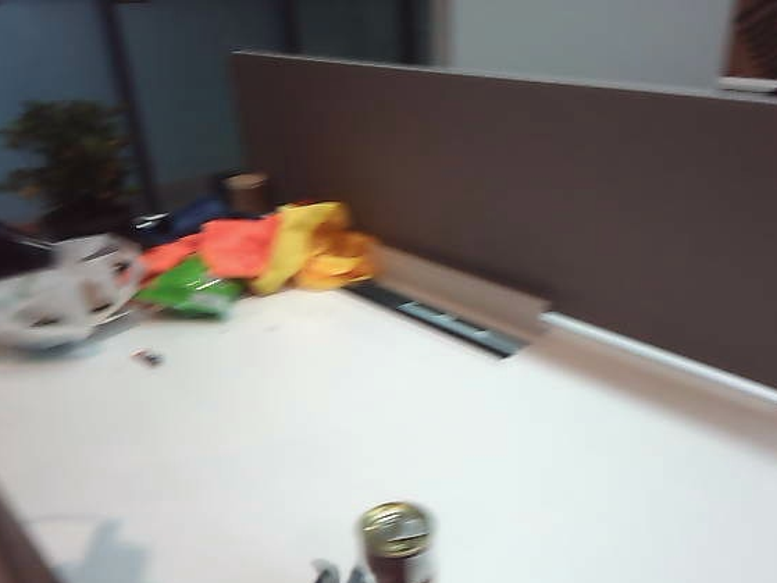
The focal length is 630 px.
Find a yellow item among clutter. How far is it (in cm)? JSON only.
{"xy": [327, 256], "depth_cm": 108.0}
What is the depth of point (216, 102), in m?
3.74
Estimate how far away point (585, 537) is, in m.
0.58
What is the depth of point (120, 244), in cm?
96.2
